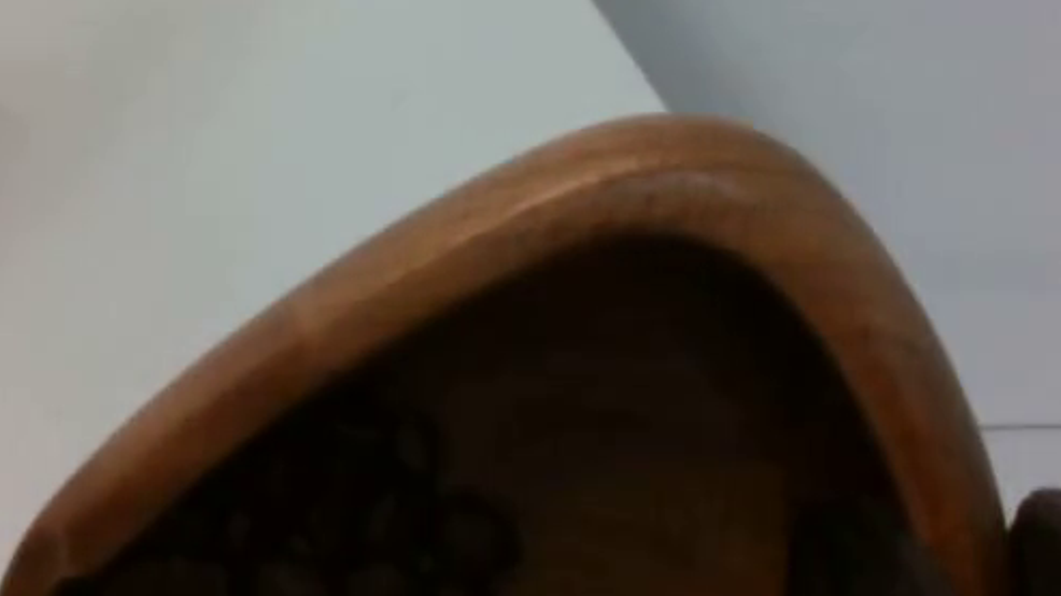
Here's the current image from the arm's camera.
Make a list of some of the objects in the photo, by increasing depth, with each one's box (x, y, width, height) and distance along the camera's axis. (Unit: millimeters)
- dark brown bean: [217, 506, 37, 53], 121 mm
- dark brown bean: [321, 389, 73, 63], 122 mm
- dark brown bean: [362, 484, 73, 73], 123 mm
- dark brown bean: [394, 411, 47, 73], 123 mm
- dark brown bean: [437, 493, 84, 84], 125 mm

